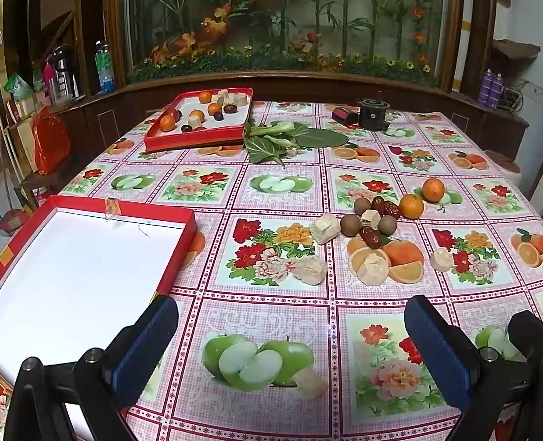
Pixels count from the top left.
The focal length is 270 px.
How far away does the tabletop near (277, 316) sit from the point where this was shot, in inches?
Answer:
about 8.8 inches
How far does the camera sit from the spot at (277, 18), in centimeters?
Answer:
about 106.6 centimeters
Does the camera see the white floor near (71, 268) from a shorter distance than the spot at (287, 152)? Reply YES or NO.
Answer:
YES
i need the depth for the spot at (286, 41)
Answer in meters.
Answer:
about 1.146 meters
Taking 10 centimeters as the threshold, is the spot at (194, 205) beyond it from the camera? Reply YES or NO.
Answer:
YES
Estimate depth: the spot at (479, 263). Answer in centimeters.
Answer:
about 25.0 centimeters
